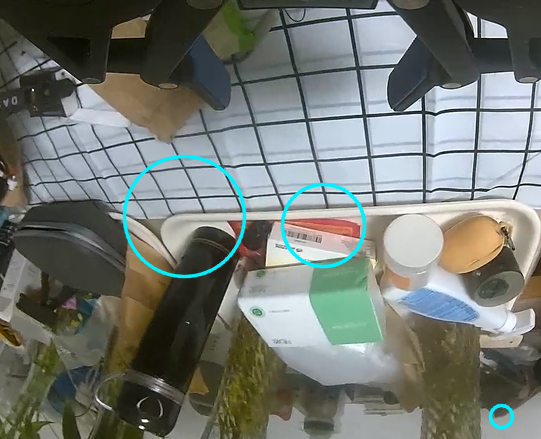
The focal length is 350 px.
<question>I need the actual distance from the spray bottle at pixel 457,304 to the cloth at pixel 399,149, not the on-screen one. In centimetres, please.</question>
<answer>Approximately 19.1 cm.</answer>
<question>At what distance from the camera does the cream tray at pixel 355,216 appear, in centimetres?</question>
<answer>About 31.8 cm from the camera.</answer>
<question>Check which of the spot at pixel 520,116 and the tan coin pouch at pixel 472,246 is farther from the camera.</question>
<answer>The tan coin pouch at pixel 472,246 lies farther out.</answer>
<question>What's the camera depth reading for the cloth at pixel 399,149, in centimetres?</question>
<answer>26.7 cm or so.</answer>
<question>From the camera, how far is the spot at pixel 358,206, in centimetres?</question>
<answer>Maybe 32.4 cm.</answer>
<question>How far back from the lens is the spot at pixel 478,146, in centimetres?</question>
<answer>Roughly 24.2 cm.</answer>
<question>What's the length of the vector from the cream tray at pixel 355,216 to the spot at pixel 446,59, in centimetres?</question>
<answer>About 25.0 cm.</answer>
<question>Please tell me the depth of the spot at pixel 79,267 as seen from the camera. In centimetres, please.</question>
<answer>It's roughly 42.8 cm from the lens.</answer>
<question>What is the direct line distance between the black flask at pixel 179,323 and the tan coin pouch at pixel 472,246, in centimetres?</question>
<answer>Around 28.8 cm, point to point.</answer>
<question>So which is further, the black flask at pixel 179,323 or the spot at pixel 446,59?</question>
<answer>The black flask at pixel 179,323 is more distant.</answer>
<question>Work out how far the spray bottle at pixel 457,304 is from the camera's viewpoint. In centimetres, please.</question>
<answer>33.2 cm from the camera.</answer>
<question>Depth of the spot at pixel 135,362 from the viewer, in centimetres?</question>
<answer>Its depth is about 30.4 cm.</answer>
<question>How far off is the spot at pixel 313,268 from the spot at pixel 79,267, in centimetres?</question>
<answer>~32.1 cm</answer>
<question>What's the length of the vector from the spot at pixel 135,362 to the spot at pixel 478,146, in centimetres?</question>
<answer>roughly 36.6 cm</answer>
